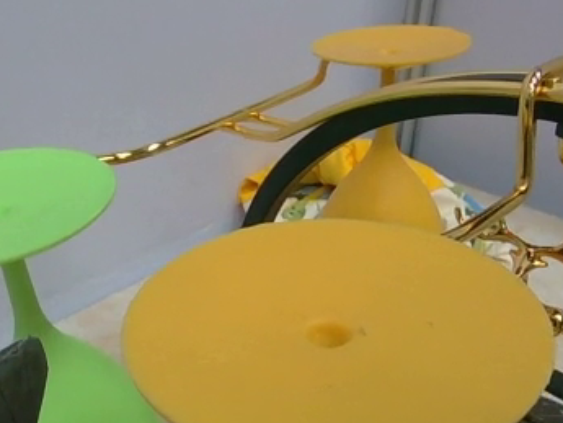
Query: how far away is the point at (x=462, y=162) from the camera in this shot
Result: roughly 86.2 centimeters
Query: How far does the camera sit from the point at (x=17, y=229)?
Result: roughly 18.0 centimeters
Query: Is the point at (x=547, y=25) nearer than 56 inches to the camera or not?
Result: yep
